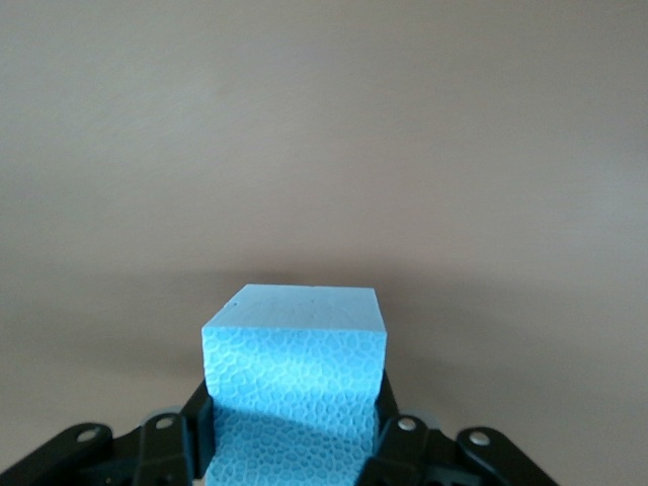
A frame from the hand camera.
The 3D distance between the spot at pixel <278, 73> and the blue block at <297, 380> comes to 16.2 centimetres.
Measured from the camera, the blue block at <297, 380> is 12.8 centimetres away.
Relative to the camera, the spot at pixel <502, 150> sits at a depth of 22.3 centimetres.
The estimated depth of the spot at pixel <247, 35> from the camera is 20.9 centimetres.
The 3D distance between the spot at pixel <247, 35> and the spot at pixel <159, 200> comes to 10.1 centimetres.
In the real scene, the spot at pixel <207, 451> and the spot at pixel <502, 150> are separated by 20.9 centimetres, point to point.
The z-distance from the camera to the spot at pixel <278, 73> is 21.2 centimetres.
The distance from the camera to the spot at pixel <271, 198> is 22.0 centimetres.
